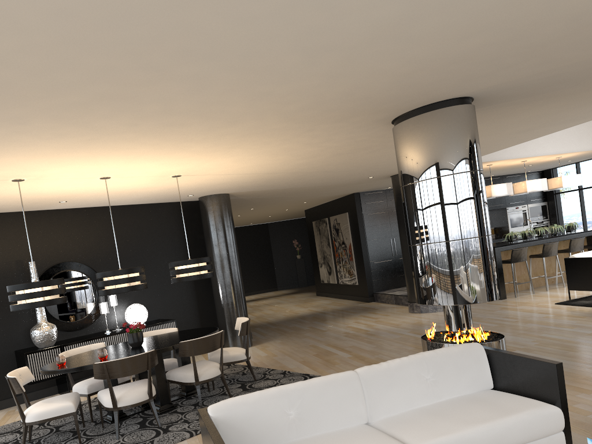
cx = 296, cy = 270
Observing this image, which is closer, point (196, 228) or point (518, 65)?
point (518, 65)

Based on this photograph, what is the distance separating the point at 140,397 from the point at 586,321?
6.05m

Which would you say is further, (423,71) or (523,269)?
(523,269)

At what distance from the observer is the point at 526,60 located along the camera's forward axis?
3732 mm

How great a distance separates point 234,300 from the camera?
8.88m

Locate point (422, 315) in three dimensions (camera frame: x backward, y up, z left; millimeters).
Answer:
(-9618, -849, -2381)

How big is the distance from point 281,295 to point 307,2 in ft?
52.7

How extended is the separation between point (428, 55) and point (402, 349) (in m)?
4.62

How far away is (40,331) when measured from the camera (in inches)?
276

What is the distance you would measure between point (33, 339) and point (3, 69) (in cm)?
533

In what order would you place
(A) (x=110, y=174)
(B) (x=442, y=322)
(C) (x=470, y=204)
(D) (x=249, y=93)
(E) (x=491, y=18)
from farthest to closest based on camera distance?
1. (B) (x=442, y=322)
2. (A) (x=110, y=174)
3. (C) (x=470, y=204)
4. (D) (x=249, y=93)
5. (E) (x=491, y=18)

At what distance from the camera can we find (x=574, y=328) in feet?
22.5

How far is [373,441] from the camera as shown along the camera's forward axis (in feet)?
9.27

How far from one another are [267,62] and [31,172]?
3.14 metres

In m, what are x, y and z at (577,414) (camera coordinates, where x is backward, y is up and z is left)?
(-4.05, -1.14, -2.23)

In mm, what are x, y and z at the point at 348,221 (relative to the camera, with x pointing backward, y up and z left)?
(-13041, 1272, -1352)

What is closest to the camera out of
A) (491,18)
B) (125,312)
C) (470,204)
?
(491,18)

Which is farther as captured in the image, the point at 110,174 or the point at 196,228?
the point at 196,228

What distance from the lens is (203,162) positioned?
18.9 ft

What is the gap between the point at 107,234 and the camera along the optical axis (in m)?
8.20

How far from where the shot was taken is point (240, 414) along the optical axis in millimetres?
2983

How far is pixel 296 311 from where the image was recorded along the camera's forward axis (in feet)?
42.9

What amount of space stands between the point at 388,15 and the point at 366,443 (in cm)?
227
